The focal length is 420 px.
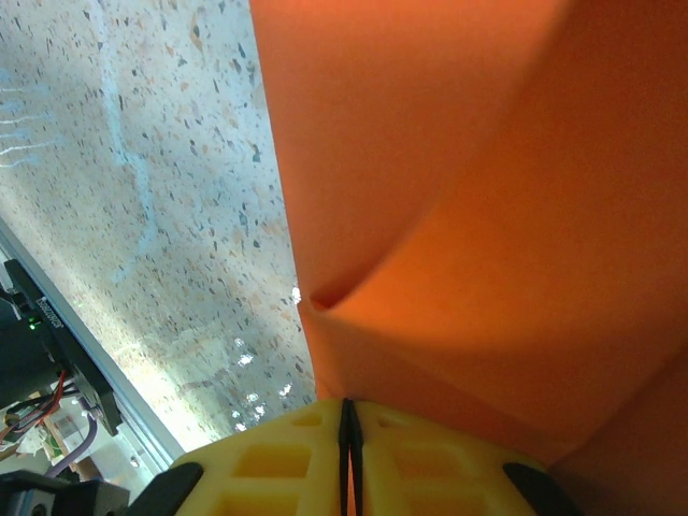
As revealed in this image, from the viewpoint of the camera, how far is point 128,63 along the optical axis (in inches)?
4.06

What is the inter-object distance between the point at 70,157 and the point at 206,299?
93 mm

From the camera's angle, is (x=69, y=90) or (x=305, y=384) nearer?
(x=305, y=384)

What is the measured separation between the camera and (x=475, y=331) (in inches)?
2.38

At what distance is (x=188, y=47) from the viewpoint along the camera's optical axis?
3.30 inches

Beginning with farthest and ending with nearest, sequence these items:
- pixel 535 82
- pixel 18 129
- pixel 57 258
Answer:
1. pixel 57 258
2. pixel 18 129
3. pixel 535 82

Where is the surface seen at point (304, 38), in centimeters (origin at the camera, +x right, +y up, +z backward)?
(-0.6, 3.2, -6.0)

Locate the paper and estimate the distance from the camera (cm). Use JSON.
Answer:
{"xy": [452, 215], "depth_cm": 5.5}

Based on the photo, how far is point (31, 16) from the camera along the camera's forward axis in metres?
0.134

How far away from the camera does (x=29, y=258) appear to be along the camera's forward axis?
1.158 feet

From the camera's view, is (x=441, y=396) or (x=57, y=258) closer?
(x=441, y=396)

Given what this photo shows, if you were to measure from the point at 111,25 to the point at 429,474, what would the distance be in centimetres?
12.1

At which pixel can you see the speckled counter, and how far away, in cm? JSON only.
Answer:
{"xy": [161, 194], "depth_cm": 11.9}

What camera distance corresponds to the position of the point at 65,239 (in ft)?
0.748

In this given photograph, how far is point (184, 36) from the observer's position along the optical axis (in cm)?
8.3

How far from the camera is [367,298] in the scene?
73mm

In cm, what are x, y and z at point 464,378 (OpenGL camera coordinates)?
(1.9, -1.8, -6.6)

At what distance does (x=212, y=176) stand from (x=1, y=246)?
0.455 meters

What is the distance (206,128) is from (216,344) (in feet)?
0.237
